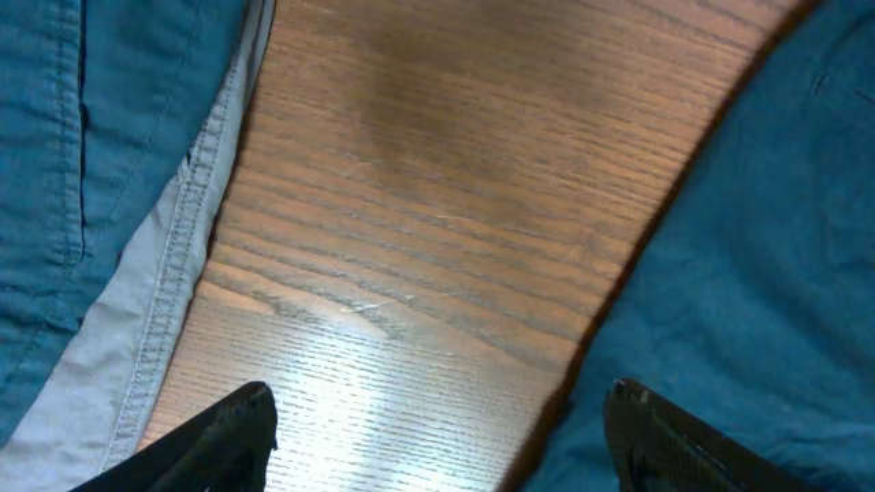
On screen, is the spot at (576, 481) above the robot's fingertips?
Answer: no
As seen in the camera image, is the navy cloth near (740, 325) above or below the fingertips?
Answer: above
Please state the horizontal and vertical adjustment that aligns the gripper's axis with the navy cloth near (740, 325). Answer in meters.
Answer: right 0.169 / down 0.077
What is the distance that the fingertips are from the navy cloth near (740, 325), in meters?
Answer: 0.229
